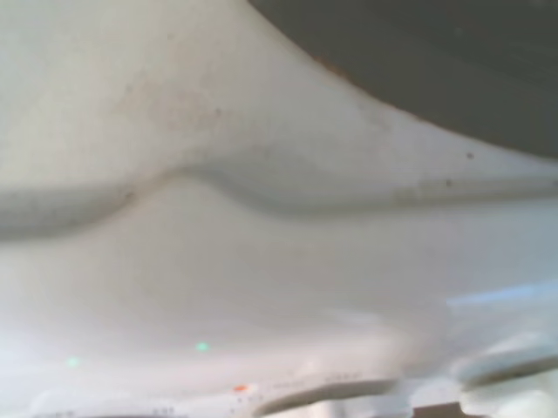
**Question:** Checking: how far is pixel [316, 373] from my camera right now?
**Answer:** 0.123 meters from the camera.

**Question:** For this image, determine the depth of pixel [109, 181].
**Answer:** 0.108 meters, roughly.

**Question:** Which has the larger distance to the camera, pixel [444, 397] or pixel [287, 114]?
**Answer:** Pixel [444, 397] sits farther back.

**Question:** Is pixel [486, 373] more distant from the camera than 0.079 meters?
**Answer:** Yes

